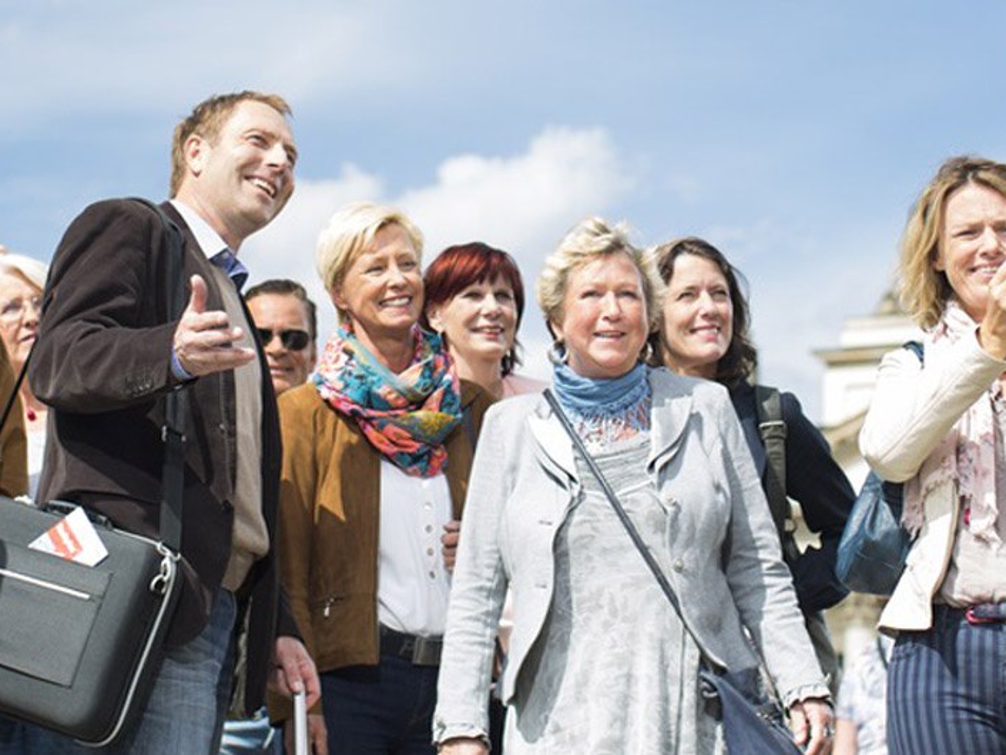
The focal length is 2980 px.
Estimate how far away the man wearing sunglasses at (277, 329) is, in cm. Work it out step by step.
Opposite edges: (271, 279), (305, 383)
Physical span ~ 31.0 cm
Apparent span = sqrt((305 - 271)**2 + (383 - 279)**2) = 109 px
Depth = focal length * physical span / apparent span = 2980 * 31.0 / 109 = 847.5 cm
